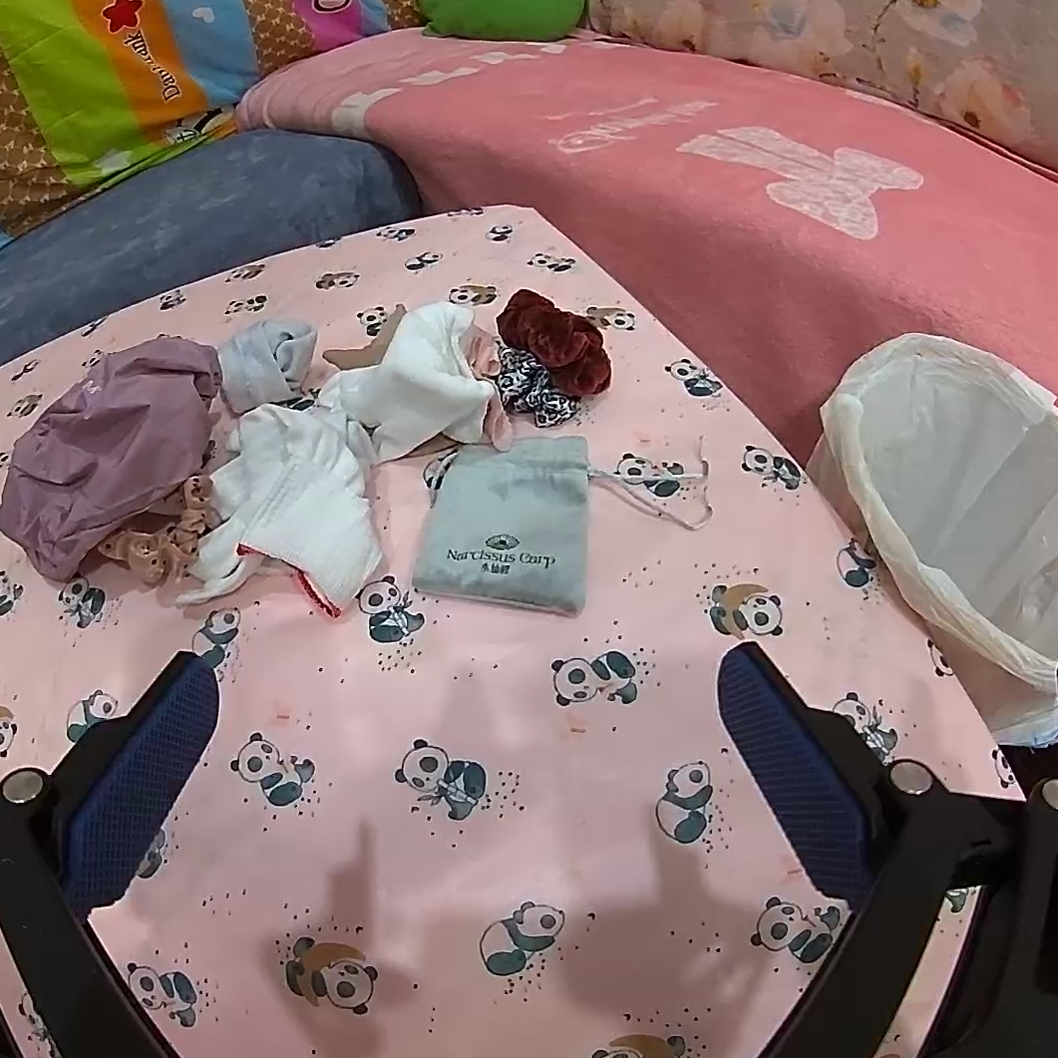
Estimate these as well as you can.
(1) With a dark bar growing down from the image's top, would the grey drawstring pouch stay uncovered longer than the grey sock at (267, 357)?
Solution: yes
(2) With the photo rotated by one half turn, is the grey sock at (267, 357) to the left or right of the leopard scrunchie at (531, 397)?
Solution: right
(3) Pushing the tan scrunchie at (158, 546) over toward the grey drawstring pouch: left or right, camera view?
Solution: right
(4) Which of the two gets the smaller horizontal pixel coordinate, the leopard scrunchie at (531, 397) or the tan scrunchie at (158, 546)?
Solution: the tan scrunchie
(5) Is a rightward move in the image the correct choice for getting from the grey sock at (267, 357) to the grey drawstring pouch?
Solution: yes
